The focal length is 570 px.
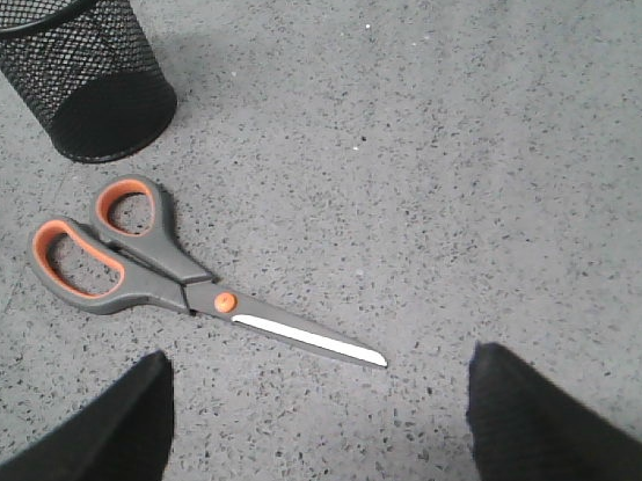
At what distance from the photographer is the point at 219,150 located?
0.341m

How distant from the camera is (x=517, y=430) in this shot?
0.092 meters

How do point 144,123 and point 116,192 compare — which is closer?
point 116,192

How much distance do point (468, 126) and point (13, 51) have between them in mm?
244

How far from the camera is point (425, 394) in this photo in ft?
0.780

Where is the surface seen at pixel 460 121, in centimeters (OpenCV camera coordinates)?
(8.0, -6.8, 32.3)

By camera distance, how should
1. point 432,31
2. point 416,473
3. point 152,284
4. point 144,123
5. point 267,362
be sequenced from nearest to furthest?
1. point 416,473
2. point 267,362
3. point 152,284
4. point 144,123
5. point 432,31

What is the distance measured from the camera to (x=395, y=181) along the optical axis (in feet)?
1.003

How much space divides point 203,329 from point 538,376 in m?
0.199

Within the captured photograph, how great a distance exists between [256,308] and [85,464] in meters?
0.193

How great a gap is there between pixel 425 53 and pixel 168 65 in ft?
0.579

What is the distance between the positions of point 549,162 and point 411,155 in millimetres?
71

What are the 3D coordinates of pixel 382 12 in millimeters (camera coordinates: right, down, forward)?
(43, -159, 394)

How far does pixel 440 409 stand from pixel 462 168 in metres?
0.131

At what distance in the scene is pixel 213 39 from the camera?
406mm

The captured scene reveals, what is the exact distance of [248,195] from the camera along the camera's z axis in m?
0.316

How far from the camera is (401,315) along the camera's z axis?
10.22 inches

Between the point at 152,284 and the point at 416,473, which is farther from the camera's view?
the point at 152,284

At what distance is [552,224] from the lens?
274 mm

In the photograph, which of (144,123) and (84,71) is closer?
(84,71)

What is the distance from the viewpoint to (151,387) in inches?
3.82

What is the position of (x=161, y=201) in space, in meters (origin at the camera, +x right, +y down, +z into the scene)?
(-0.087, -0.022, 0.311)

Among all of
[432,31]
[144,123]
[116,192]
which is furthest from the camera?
[432,31]
